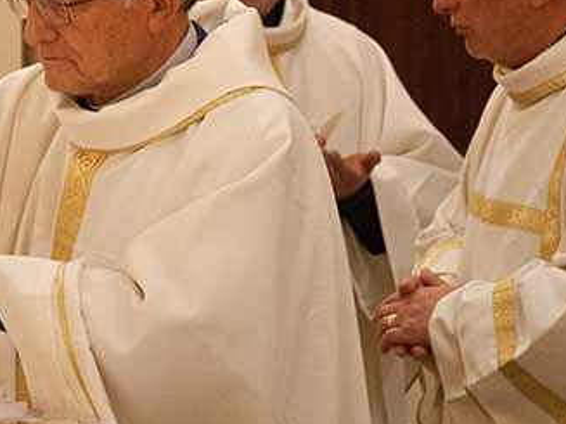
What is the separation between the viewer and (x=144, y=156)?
3725 mm

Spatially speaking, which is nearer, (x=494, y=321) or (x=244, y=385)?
(x=244, y=385)

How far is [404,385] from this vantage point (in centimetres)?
538

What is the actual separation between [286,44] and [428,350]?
183 cm

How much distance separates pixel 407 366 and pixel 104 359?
224 centimetres

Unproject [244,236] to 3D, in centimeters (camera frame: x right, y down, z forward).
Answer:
(-7, 4, 341)

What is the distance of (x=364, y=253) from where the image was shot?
18.0 feet

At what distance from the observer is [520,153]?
4425 mm

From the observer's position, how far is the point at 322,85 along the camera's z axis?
19.2 feet

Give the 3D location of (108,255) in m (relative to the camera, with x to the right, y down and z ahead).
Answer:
(-0.35, 0.09, 3.71)

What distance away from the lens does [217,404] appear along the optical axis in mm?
3394

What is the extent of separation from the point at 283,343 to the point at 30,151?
2.61 ft

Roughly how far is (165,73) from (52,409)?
0.85 m

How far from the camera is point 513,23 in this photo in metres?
4.46

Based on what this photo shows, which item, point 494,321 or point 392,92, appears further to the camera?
point 392,92

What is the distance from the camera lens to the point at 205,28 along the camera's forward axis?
448 cm

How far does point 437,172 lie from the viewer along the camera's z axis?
559cm

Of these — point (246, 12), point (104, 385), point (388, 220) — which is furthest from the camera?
point (388, 220)

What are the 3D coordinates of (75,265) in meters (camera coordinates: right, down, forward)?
(-0.38, 0.10, 3.36)

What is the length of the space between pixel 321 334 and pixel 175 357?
0.35 metres

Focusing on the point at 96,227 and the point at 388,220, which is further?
the point at 388,220

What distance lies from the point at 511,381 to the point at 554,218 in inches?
15.9

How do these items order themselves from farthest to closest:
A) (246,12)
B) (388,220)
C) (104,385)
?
(388,220) → (246,12) → (104,385)
